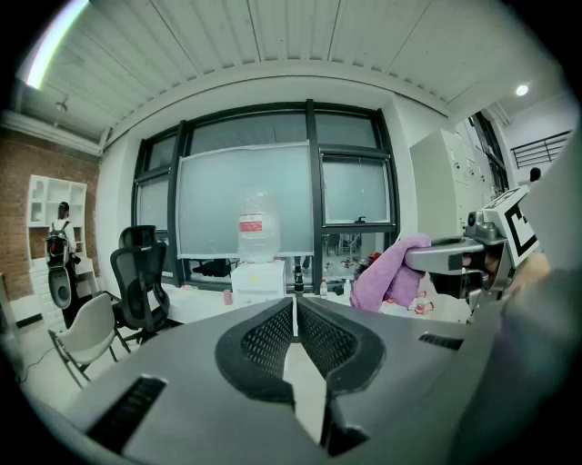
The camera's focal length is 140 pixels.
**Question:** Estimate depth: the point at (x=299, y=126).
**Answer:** Maybe 138.3 centimeters.

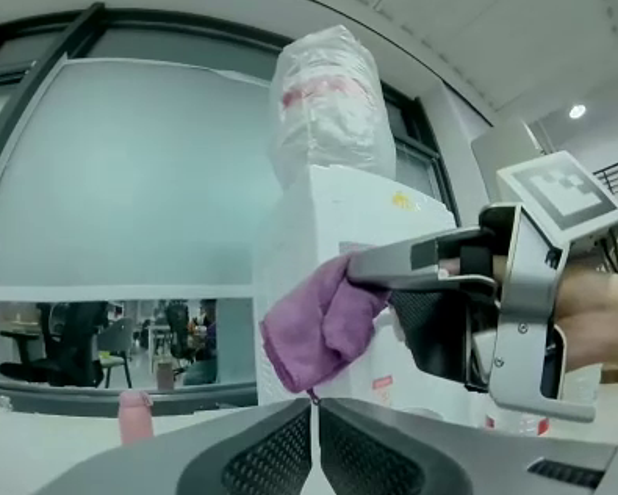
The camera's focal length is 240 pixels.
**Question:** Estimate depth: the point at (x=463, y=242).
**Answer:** Maybe 13.5 centimeters.

